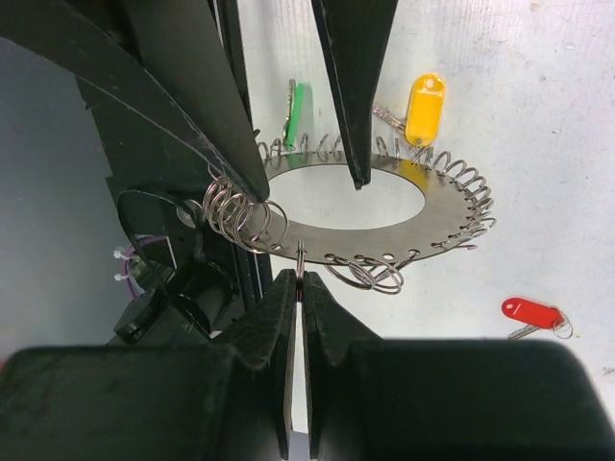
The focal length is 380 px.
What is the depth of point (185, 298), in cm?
32.7
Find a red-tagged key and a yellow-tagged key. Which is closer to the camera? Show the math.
Red-tagged key: at (530, 312), depth: about 32.6 cm
Yellow-tagged key: at (426, 103), depth: about 26.1 cm
Depths: 26.1 < 32.6
Closer to the camera: yellow-tagged key
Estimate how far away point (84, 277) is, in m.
0.457
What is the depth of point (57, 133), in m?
0.358
